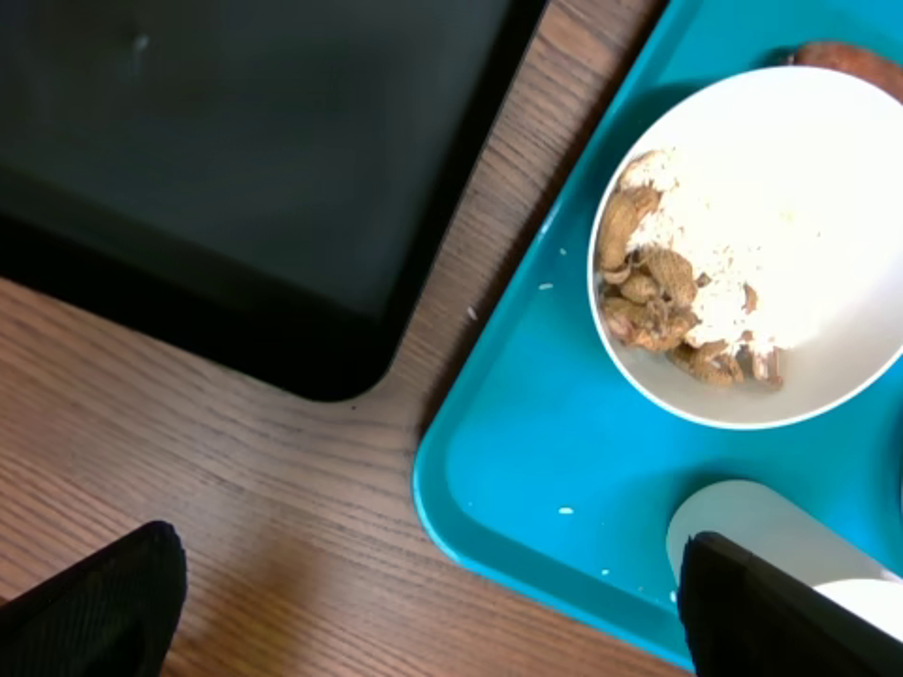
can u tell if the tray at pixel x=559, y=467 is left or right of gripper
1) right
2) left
1
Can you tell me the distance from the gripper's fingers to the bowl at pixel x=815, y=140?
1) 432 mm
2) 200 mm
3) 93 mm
2
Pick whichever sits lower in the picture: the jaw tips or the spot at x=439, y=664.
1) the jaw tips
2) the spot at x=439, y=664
2
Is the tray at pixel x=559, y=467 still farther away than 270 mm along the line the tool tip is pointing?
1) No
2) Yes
1
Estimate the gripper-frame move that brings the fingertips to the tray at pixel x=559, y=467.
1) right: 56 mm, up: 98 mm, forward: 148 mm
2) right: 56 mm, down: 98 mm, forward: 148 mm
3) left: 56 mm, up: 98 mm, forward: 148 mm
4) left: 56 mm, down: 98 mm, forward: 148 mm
2
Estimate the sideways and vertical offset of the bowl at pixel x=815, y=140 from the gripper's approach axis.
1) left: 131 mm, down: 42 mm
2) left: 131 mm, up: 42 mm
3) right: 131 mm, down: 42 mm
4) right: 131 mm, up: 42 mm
4
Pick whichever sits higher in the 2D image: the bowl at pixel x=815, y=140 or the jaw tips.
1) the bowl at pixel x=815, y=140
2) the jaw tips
1
